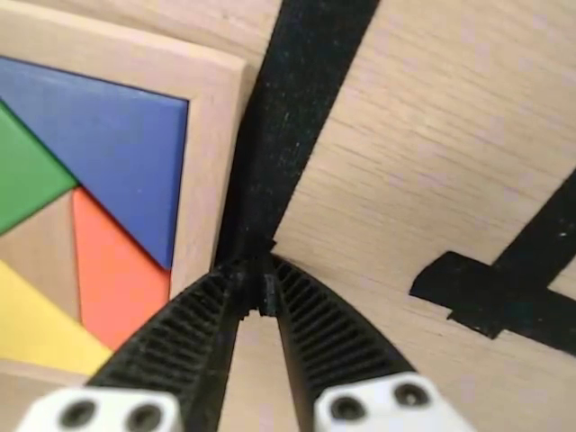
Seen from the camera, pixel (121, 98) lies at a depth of 90 millimeters.
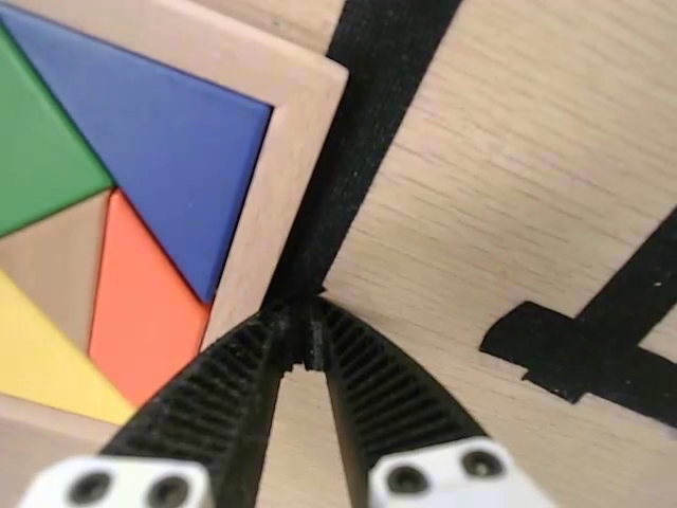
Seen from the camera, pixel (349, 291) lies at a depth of 117 millimeters.
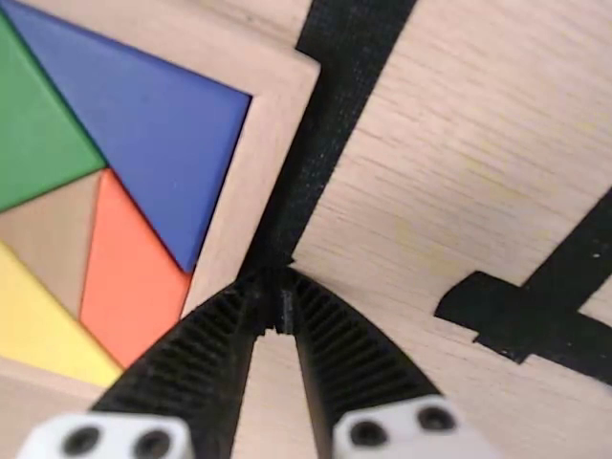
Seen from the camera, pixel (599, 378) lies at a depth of 133 millimeters.
